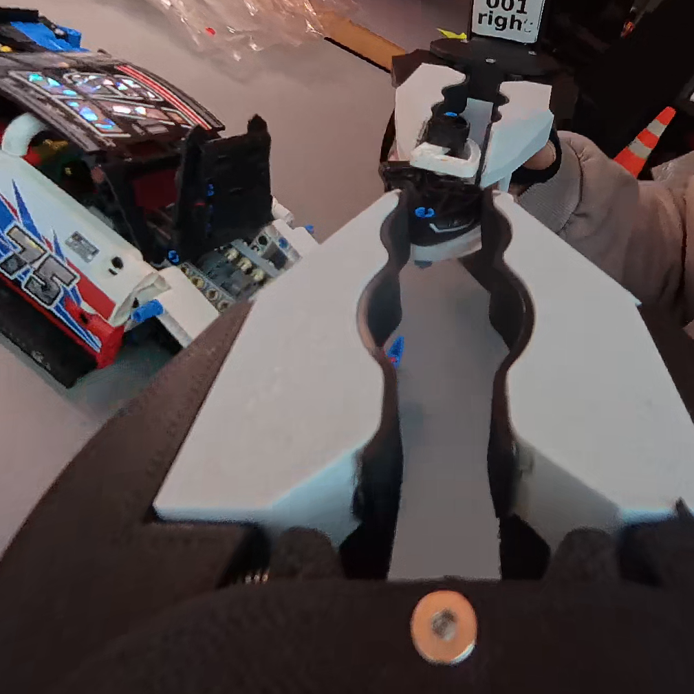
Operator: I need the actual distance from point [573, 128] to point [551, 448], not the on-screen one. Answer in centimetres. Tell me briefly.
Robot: Roughly 125.8 cm in a straight line.
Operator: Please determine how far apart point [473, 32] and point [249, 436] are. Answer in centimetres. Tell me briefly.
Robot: About 30.4 cm apart.
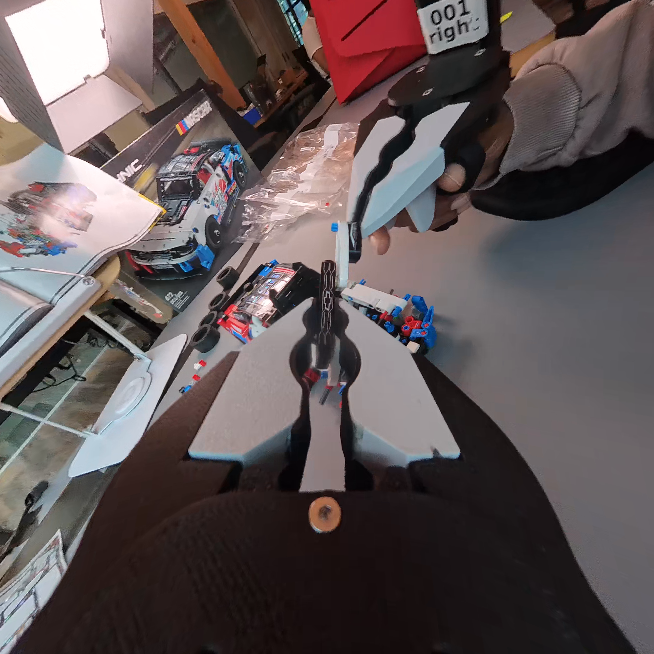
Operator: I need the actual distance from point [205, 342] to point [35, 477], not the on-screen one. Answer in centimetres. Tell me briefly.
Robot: Roughly 287.1 cm in a straight line.
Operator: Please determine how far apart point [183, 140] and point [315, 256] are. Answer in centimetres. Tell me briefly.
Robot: About 39.1 cm apart.
